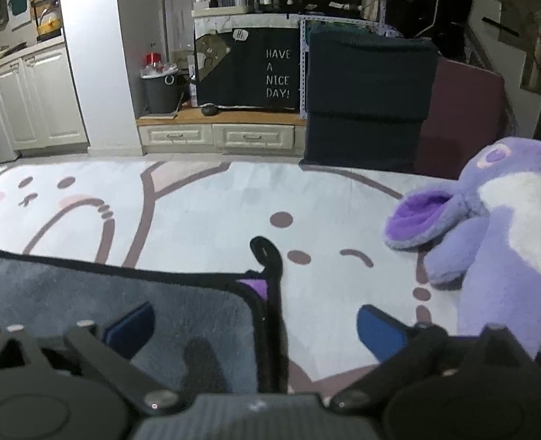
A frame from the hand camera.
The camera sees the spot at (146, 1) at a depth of 1646 millimeters.
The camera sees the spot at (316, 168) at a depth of 343 millimeters.
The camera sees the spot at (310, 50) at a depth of 773 millimeters.
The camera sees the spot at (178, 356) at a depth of 164 millimeters.
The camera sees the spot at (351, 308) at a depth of 203 millimeters.
